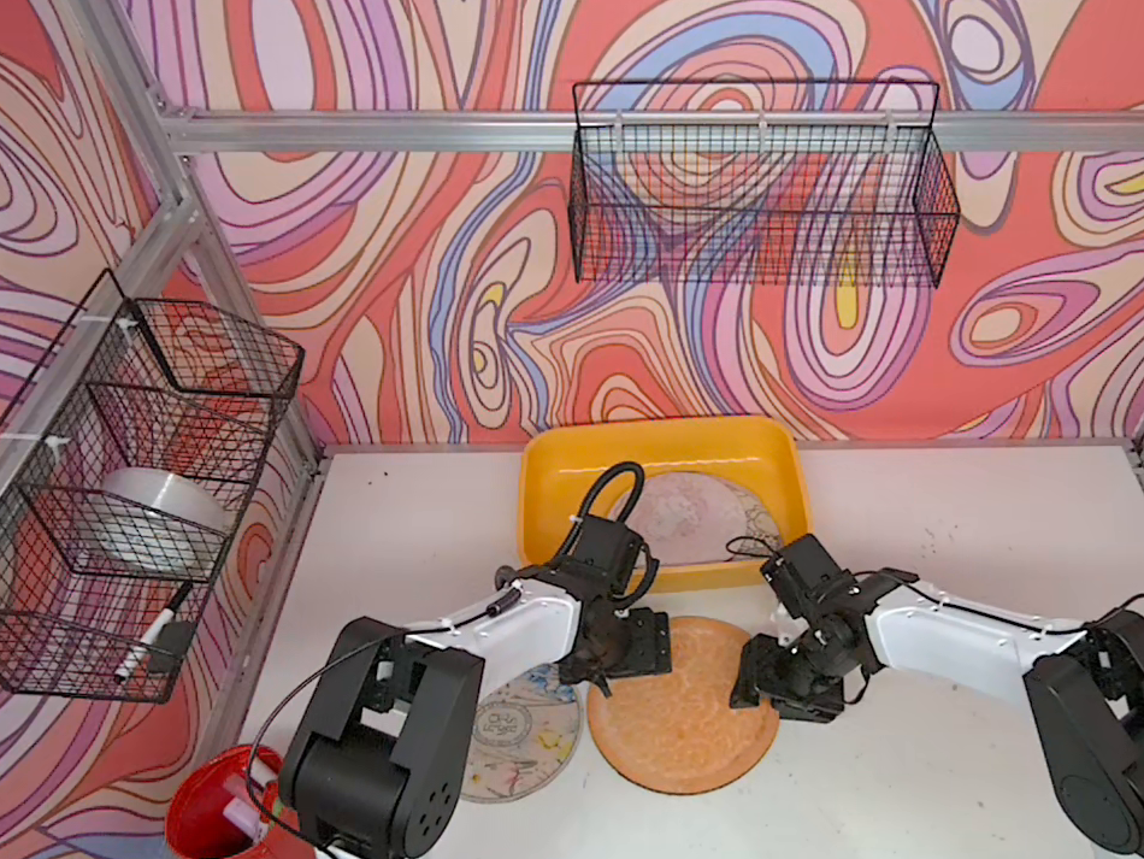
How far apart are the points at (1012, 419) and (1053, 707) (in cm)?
80.0
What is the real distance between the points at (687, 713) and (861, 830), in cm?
21.8
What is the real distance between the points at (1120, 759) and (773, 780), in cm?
45.3
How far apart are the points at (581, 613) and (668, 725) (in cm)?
28.2
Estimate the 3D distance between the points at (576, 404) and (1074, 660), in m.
0.804
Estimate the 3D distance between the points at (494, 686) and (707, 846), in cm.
35.9
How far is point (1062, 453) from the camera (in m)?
1.257
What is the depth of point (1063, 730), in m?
0.529
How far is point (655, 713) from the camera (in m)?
0.965
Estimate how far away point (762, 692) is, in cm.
85.7
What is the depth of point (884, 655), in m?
0.710
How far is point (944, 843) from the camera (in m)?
0.891
